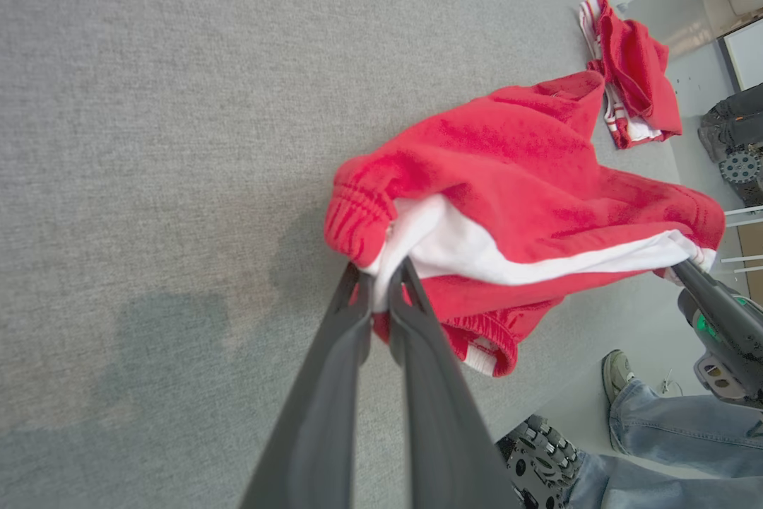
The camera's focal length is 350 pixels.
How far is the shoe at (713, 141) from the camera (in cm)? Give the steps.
True span ≈ 21.6 cm
Edges: (708, 126), (720, 162)
Span in the image = √((720 - 708)² + (162 - 126)²) = 38 px
Depth = focal length · true span / span in the image = 350 · 21.6 / 38 = 198.9 cm
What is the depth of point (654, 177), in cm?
46.1
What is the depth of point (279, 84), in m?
0.186
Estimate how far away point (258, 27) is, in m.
0.186
